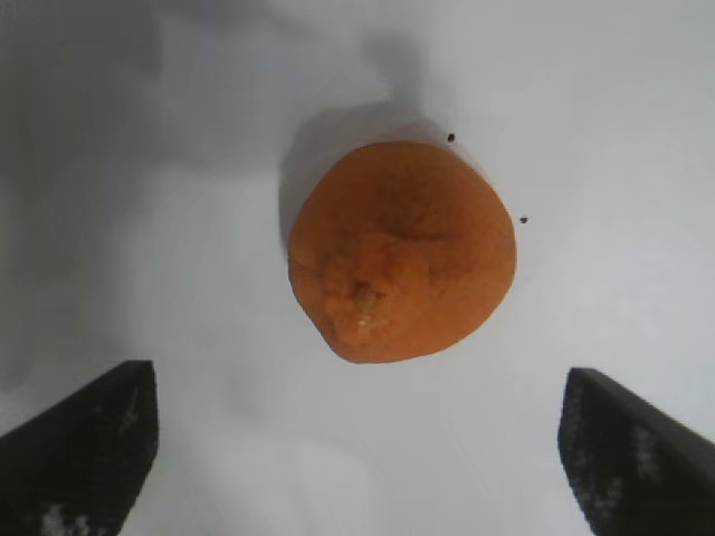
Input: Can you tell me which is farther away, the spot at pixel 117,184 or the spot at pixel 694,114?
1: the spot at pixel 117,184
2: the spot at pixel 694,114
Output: 1
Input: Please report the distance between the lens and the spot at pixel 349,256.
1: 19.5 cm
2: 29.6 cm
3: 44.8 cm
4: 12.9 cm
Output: 1
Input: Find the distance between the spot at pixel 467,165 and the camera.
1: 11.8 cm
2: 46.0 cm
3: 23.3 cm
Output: 3
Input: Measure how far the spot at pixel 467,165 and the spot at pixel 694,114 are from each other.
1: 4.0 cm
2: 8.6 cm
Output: 2
